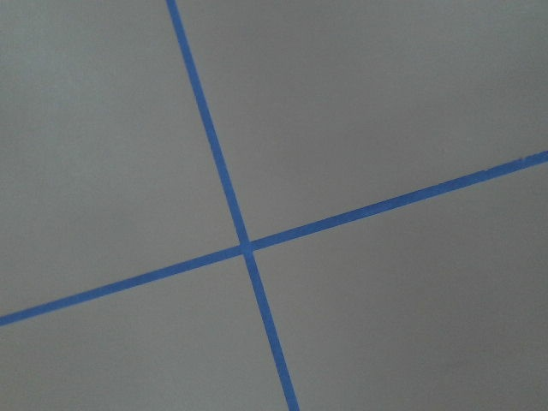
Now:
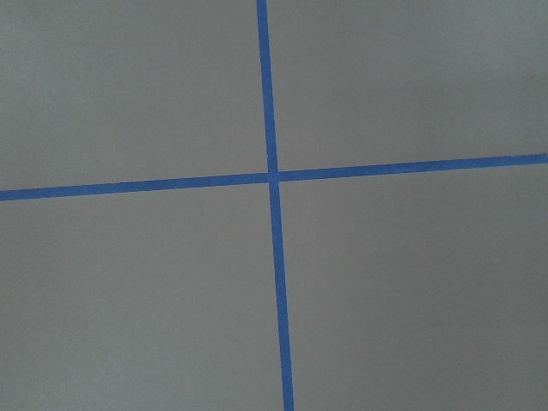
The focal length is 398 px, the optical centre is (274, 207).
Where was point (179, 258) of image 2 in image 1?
[174, 348]
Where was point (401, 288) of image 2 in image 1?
[402, 335]
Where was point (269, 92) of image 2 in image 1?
[224, 167]
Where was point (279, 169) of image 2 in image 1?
[250, 239]
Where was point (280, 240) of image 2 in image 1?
[267, 309]
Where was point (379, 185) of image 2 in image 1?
[353, 232]
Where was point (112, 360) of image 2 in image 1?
out of view
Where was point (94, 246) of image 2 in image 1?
[95, 352]
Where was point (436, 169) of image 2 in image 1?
[407, 202]
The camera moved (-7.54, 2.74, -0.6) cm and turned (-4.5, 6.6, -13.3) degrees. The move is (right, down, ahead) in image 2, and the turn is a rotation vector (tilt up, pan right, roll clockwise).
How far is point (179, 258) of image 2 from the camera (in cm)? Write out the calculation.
Same point in image 1: (174, 348)
Lens distortion: small
With the camera's turn undone = (174, 348) rotated by (4.5, -6.6, 13.3) degrees = (100, 287)
Shift in x = 100 - 179 = -79 px
Pixels from centre = 100 - 274 = -174 px
Depth = (focal length * move right - pixels from centre * move ahead) / shift = (398 * (-7.54) - (-174) * (-0.6)) / (-79) = (-3000.92 - 104.4) / (-79) = -3105.32 / (-79) = 39.3 cm
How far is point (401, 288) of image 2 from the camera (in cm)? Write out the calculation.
Same point in image 1: (402, 335)
Lens distortion: small
With the camera's turn undone = (402, 335) rotated by (4.5, -6.6, 13.3) degrees = (324, 318)
Shift in x = 324 - 401 = -77 px
Pixels from centre = 324 - 274 = 50 px
Depth = (focal length * move right - pixels from centre * move ahead) / shift = (398 * (-7.54) - 50 * (-0.6)) / (-77) = (-3000.92 - (-30)) / (-77) = -2970.92 / (-77) = 38.6 cm
